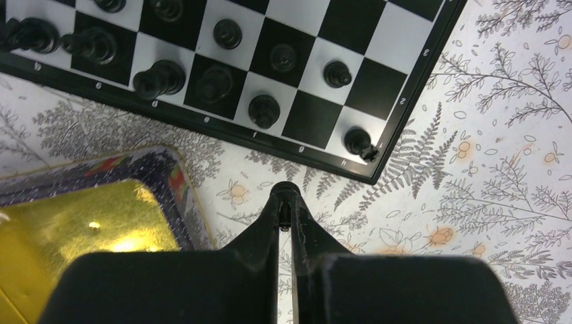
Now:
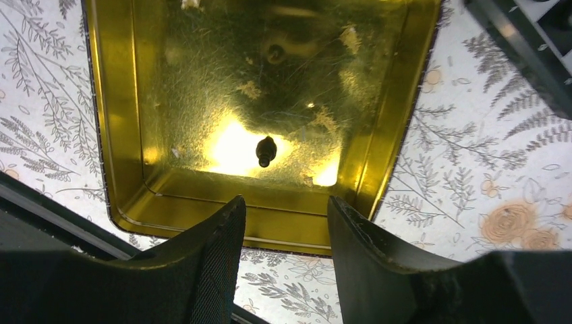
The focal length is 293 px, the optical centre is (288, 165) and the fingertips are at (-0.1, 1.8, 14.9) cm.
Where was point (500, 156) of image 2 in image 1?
[341, 223]
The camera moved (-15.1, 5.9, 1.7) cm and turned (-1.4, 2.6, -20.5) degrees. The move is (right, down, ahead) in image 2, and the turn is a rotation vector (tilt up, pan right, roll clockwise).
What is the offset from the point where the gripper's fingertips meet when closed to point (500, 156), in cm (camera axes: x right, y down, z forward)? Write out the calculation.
In image 1: (341, 223)
Lens distortion: small
Without the rotation = (341, 223) rotated by (1.4, -2.6, 20.5) degrees = (305, 228)
Shift in x = 305 - 500 = -195 px
Pixels from centre = 305 - 288 = 17 px
Depth = (focal length * move right - pixels from centre * move ahead) / shift = (293 * (-15.1) - 17 * 1.7) / (-195) = (-4424.3 - 28.9) / (-195) = -4453.2 / (-195) = 22.8 cm
Right of the camera ≈ 16.7 cm
Down from the camera ≈ -0.7 cm
Offset = (right, down, depth) - fingertips = (16.7, -0.7, 22.8) - (-0.1, 1.8, 14.9) = (16.8, -2.5, 7.9) cm
Between the fingers? no
